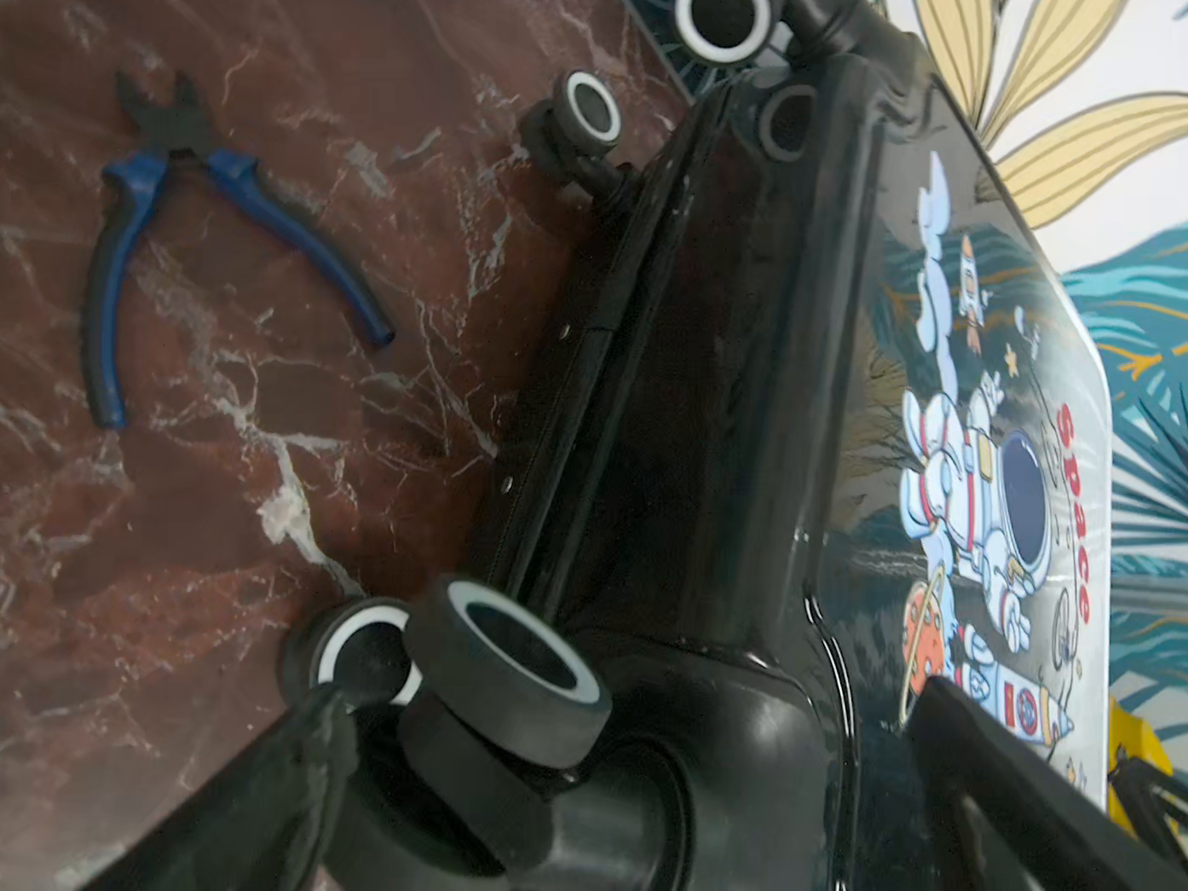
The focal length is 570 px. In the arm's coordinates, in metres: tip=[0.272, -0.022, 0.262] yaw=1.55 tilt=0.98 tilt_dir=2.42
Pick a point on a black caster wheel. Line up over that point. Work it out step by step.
Black caster wheel: at (345, 647)
Spot straight below the gripper: (261, 580)
Offset right in the image ≈ 0.025 m
Offset up in the image ≈ -0.024 m
Image right, in the arm's axes = (cos(yaw), sin(yaw)) = (cos(1.55), sin(1.55)) = (0.021, 1.000)
Image up, in the arm's axes = (-sin(yaw), cos(yaw)) = (-1.000, 0.021)
Move = offset right * image right + offset up * image up = 0.025 * (0.021, 1.000) + (-0.024) * (-1.000, 0.021) = (0.025, 0.024) m
Target = tip + move = (0.272, -0.022) + (0.025, 0.024) = (0.297, 0.002) m
Distance to move = sqrt(0.025^2 + 0.024^2) = 0.035 m
Lined up already (within 0.02 m)? 0.035 >= 0.02, so no
